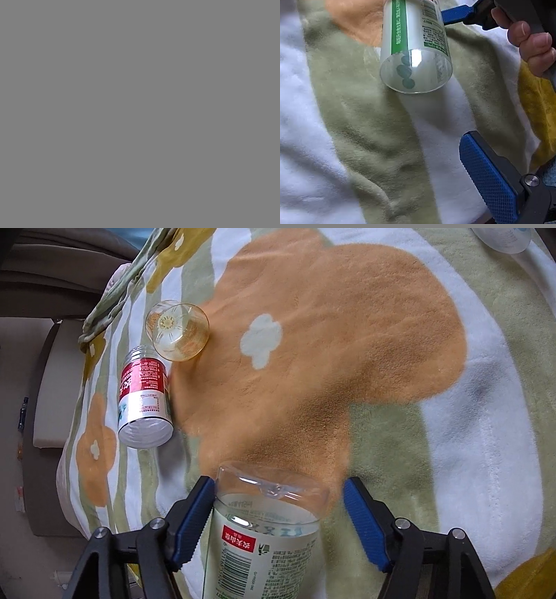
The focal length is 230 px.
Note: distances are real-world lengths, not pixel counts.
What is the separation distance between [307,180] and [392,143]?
0.076 meters

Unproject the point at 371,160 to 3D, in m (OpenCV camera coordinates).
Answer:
(-0.036, 0.040, 0.182)

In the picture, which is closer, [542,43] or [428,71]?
[542,43]

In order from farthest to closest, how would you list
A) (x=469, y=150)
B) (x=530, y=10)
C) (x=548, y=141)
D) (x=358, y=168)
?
(x=548, y=141), (x=358, y=168), (x=530, y=10), (x=469, y=150)

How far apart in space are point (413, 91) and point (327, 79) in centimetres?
7.8

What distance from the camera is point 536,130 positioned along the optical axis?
26.4 cm

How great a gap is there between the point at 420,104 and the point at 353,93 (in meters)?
0.060

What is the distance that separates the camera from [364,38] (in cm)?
22.2

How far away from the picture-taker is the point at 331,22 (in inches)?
8.38

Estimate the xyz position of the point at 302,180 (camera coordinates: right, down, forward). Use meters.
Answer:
(-0.085, 0.056, 0.154)

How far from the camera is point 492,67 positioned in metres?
0.251

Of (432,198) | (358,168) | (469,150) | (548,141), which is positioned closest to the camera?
(469,150)

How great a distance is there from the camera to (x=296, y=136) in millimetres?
159

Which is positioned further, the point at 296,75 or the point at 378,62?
the point at 378,62

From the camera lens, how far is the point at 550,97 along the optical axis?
30.4 centimetres

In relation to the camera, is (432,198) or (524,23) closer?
(524,23)

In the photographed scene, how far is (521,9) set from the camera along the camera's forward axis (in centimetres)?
14.3

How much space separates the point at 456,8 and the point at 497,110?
0.122 metres

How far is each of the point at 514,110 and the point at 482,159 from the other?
0.175 meters

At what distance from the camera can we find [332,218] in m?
0.159

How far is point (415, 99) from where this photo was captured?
0.684ft

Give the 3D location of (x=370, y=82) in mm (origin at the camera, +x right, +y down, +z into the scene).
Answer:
(-43, -27, 203)

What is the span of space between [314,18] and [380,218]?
207mm
